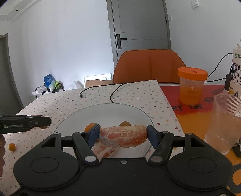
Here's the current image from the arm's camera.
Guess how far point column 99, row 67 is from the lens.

Close to 167.7cm.

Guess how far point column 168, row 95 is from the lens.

Close to 39.6cm.

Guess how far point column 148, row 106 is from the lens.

Close to 33.2cm.

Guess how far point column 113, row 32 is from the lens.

Close to 141.9cm.

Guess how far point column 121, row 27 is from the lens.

Close to 137.7cm.

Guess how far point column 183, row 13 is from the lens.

Close to 80.0cm.

